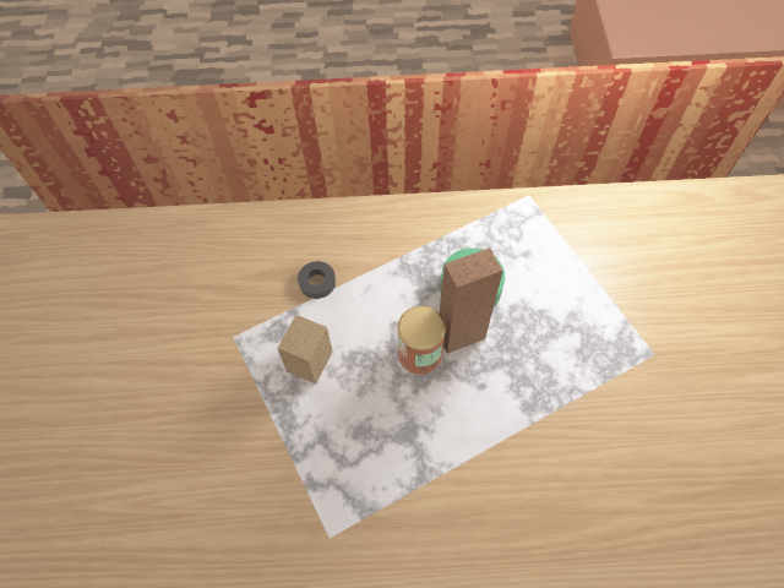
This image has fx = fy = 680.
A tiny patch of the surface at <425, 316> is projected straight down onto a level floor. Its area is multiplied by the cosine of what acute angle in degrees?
0

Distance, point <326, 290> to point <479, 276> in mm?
333

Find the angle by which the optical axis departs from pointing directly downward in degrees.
28

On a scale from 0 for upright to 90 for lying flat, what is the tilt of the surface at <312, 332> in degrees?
90

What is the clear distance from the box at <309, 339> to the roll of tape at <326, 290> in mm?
80

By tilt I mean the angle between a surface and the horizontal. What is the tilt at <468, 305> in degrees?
90

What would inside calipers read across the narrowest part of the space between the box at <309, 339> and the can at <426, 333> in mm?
109

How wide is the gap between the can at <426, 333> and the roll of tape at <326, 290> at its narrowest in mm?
156

